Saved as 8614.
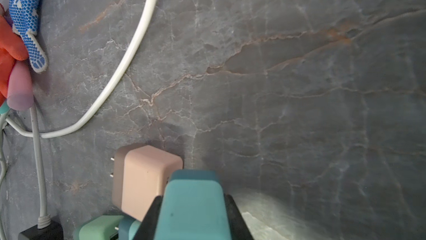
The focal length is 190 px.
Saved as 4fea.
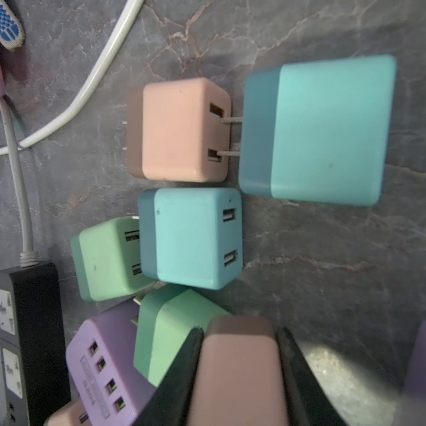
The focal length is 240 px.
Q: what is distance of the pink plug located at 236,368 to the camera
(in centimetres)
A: 7.1 centimetres
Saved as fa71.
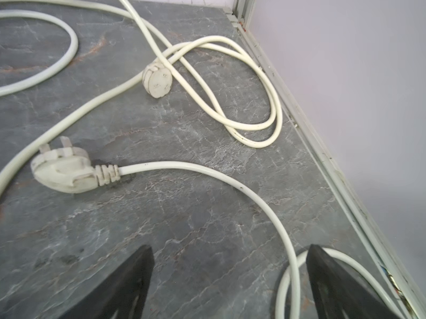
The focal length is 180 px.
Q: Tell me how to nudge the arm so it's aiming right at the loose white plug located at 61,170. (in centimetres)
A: left by 12.4 centimetres, up by 1.6 centimetres
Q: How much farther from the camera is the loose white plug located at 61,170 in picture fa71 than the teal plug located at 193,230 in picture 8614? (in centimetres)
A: 7.5 centimetres
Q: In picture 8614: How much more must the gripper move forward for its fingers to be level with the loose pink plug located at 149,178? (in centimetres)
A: 2.4 centimetres
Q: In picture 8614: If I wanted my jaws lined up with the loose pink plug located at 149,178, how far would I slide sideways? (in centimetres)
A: left by 2.5 centimetres
